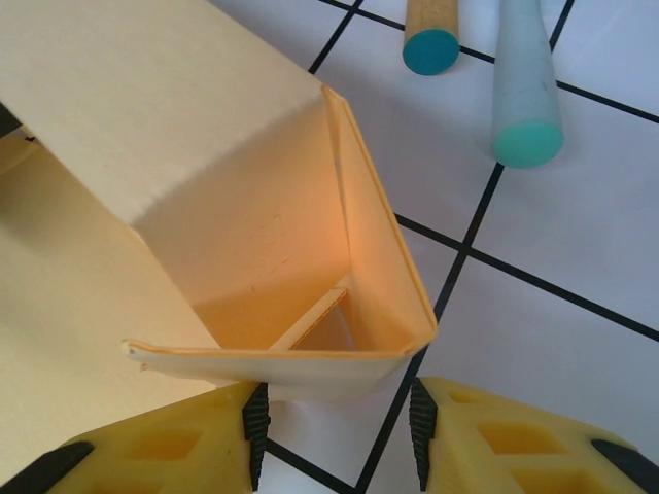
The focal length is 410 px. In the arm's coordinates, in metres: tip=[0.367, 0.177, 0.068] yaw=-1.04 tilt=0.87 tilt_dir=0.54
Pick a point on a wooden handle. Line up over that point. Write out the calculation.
Wooden handle: pixel (430, 50)
Going straight down, the gripper lands at: (338, 409)
Offset right in the image ≈ 0.045 m
Offset up in the image ≈ 0.150 m
Image right, in the arm's axes = (cos(yaw), sin(yaw)) = (cos(-1.04), sin(-1.04)) = (0.506, -0.862)
Image up, in the arm's axes = (-sin(yaw), cos(yaw)) = (0.862, 0.506)
Move = offset right × image right + offset up × image up = 0.045 × (0.506, -0.862) + 0.150 × (0.862, 0.506) = (0.152, 0.037) m
New position = tip + move = (0.367, 0.177) + (0.152, 0.037) = (0.519, 0.214) m
Length of the move = √(0.152² + 0.037²) = 0.156 m
Lined up to begin with (within 0.02 m)? 0.156 ≥ 0.02, so no
